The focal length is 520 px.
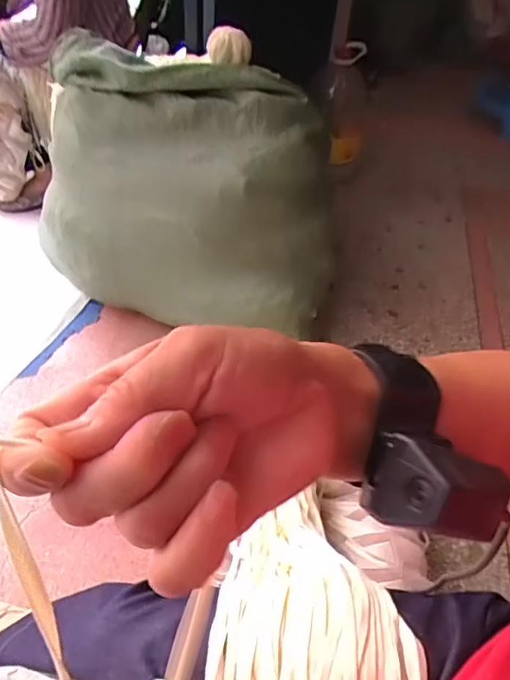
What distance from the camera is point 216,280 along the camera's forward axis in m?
1.138

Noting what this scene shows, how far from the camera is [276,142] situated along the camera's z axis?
1.020m

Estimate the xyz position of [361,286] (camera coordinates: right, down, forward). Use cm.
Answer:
(30.7, -15.5, 149.8)

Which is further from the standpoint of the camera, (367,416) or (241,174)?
(241,174)

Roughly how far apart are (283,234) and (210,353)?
0.978 metres

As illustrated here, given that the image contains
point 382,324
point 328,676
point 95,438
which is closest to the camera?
point 95,438

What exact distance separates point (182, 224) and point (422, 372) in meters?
0.943

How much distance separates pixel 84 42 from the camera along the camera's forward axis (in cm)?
103.9

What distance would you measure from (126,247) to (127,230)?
0.038m

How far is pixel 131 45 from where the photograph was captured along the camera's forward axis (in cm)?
152.6

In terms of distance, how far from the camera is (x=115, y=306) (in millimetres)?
1253

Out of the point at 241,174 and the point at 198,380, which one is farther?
the point at 241,174

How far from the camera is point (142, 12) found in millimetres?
1418

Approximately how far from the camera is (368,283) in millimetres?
1507

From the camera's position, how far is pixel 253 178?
1017 mm

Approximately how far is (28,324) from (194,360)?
1.437 m

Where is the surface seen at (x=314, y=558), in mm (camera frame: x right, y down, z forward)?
(48, 177, 420)

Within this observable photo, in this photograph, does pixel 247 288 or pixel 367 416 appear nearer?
pixel 367 416

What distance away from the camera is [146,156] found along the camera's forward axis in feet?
3.493

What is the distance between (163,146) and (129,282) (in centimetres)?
29.0

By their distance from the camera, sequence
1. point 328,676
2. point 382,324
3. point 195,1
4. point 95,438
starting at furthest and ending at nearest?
point 382,324 → point 195,1 → point 328,676 → point 95,438

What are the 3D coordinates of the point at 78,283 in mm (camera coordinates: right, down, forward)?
(-413, -133, 1218)

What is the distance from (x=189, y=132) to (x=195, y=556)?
973 mm
